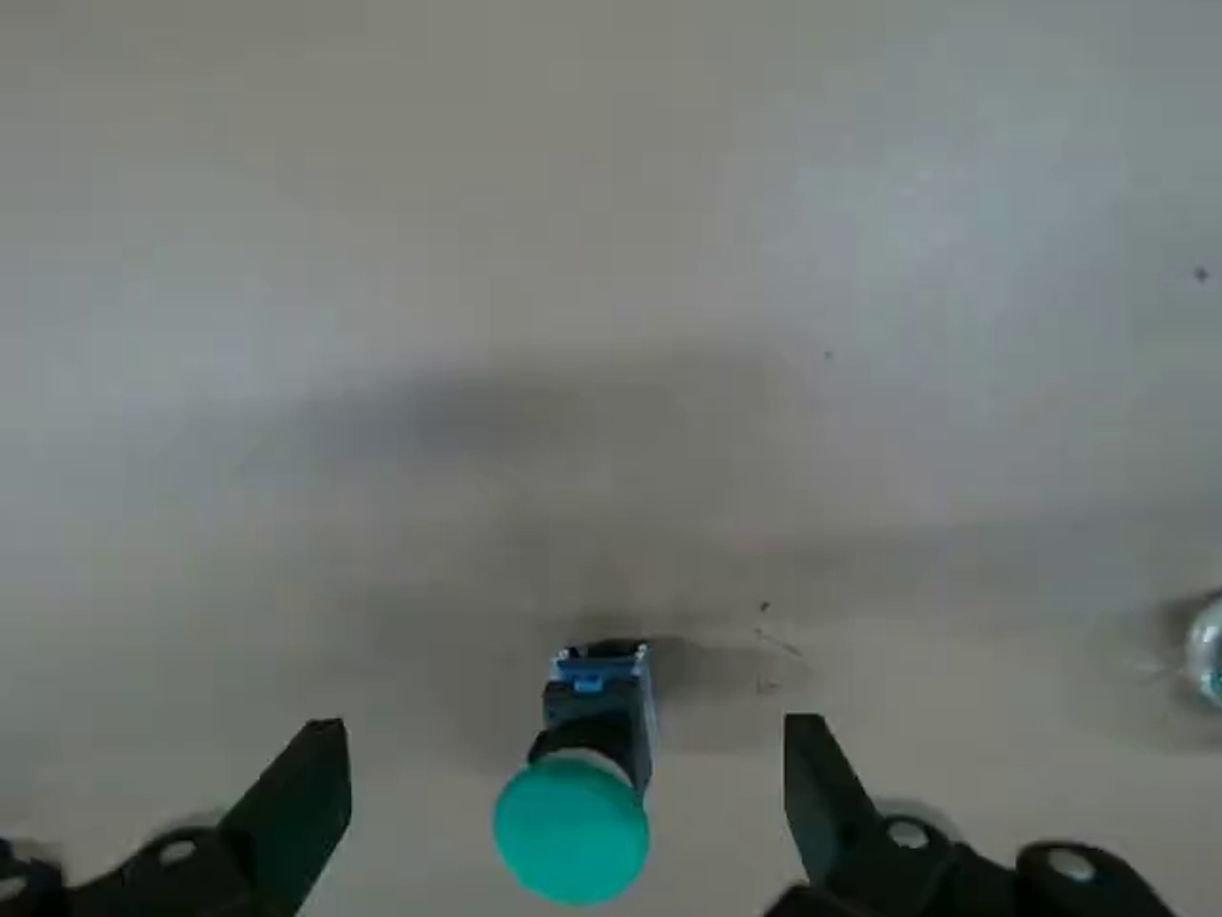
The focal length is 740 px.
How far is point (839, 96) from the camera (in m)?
0.209
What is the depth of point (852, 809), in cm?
10.6
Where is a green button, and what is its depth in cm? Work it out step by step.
Location: (569, 826)
Endpoints: (500, 796), (640, 866)
Size in the image = √((640 − 500)² + (866 − 796)²) = 157 px
True size ≈ 3.8 cm
Depth = focal length × true size ÷ size in the image = 740 × 3.8 ÷ 157 = 17.9 cm
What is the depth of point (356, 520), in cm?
25.2
